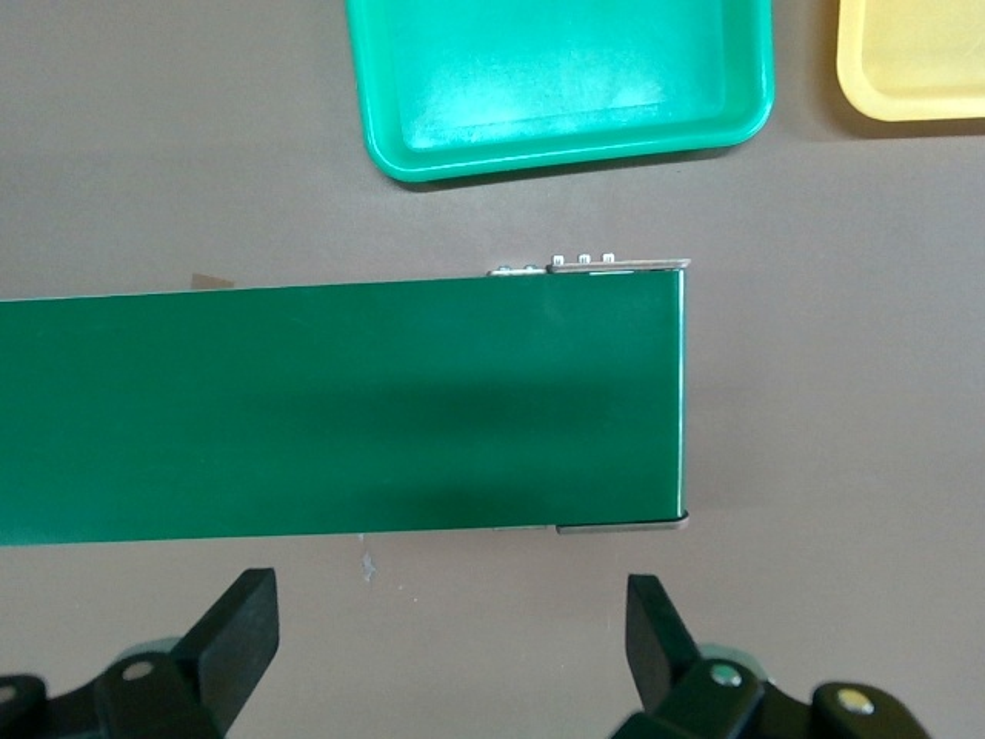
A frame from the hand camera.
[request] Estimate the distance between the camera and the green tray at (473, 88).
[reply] 383 mm.
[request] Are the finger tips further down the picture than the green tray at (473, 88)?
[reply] Yes.
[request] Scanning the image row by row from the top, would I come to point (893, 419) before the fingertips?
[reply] Yes.
